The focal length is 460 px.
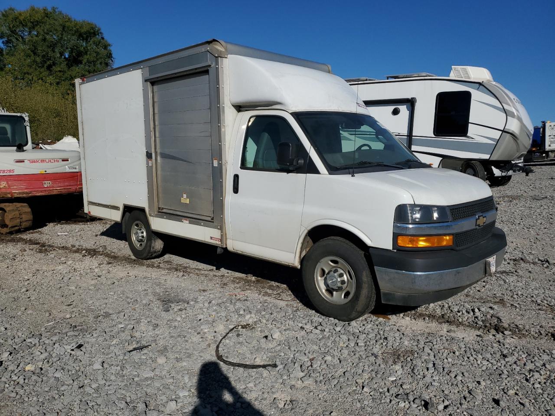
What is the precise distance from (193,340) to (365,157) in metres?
2.63

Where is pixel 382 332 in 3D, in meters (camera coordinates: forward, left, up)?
(4.52, -1.04, -1.23)

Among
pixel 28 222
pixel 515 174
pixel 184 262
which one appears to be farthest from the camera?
pixel 515 174

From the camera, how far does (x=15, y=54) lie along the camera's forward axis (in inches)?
1489

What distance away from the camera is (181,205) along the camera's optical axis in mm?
6328

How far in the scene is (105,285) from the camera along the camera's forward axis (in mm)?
6141

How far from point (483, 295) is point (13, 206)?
364 inches

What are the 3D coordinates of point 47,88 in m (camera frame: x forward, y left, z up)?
(31.62, 15.92, 8.27)

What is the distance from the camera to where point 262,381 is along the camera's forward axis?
3.70m

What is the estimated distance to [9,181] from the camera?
9.47 metres

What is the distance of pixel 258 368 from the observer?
3881 millimetres

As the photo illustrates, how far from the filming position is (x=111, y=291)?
5.87 metres

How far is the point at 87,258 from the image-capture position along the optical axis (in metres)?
7.62

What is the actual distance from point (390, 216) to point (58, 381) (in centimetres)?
313

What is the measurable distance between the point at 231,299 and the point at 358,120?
2.65 m

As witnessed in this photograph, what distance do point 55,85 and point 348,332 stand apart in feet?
123

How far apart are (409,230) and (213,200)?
2621 millimetres

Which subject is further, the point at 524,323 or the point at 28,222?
the point at 28,222

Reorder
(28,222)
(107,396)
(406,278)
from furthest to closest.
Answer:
(28,222), (406,278), (107,396)

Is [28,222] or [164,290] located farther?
[28,222]

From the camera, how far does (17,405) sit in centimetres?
340

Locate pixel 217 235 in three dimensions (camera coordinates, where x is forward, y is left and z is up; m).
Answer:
(5.75, 0.76, -0.34)

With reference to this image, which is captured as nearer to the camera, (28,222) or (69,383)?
(69,383)
